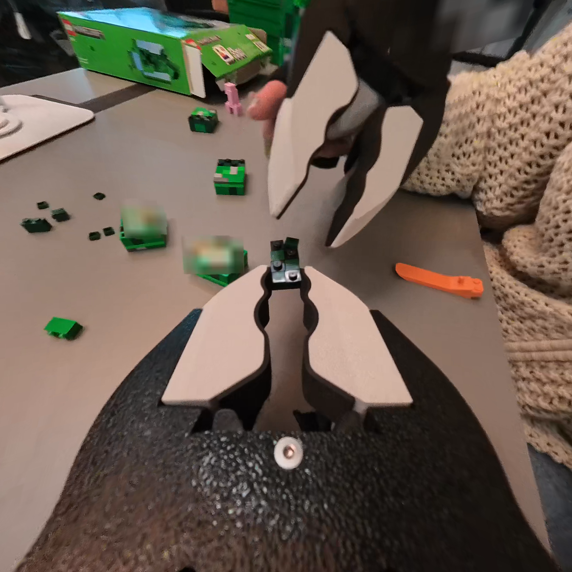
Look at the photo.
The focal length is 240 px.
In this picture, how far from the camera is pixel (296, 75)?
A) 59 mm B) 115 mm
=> B)
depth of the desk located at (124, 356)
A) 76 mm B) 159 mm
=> B)
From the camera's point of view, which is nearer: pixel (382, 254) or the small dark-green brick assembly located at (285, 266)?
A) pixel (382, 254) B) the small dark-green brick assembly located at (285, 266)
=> B)
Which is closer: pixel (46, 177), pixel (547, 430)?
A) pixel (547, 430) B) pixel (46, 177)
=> A)
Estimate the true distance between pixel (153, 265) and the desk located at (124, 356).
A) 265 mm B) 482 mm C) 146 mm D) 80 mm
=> D)
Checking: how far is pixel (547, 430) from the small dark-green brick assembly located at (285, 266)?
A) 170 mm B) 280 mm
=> B)
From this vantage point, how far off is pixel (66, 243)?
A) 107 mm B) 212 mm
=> B)
